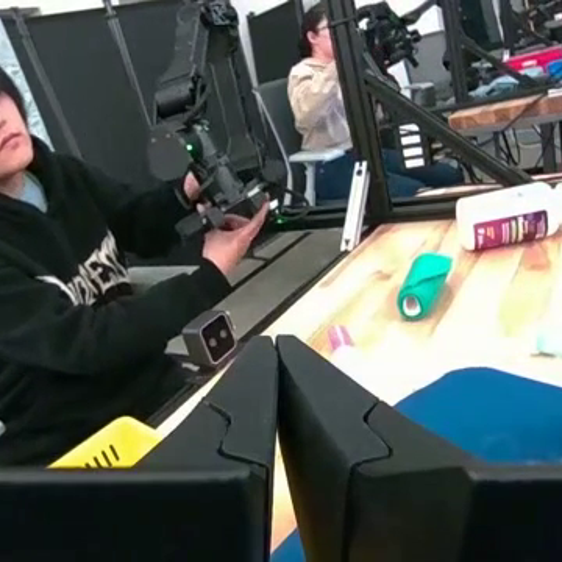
end effector approach distance the yellow basket located at (124, 439): 20.5 centimeters
the yellow basket located at (124, 439) sideways distance from gripper: 9.1 centimeters to the left
